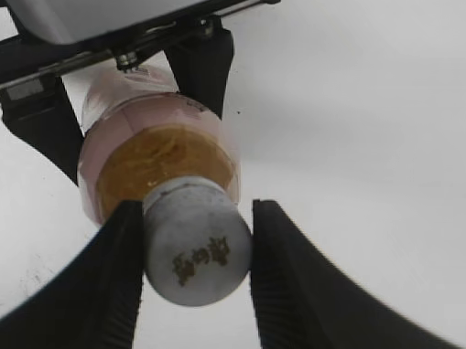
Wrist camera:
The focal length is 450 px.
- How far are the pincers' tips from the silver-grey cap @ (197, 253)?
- That's about 0.7in.
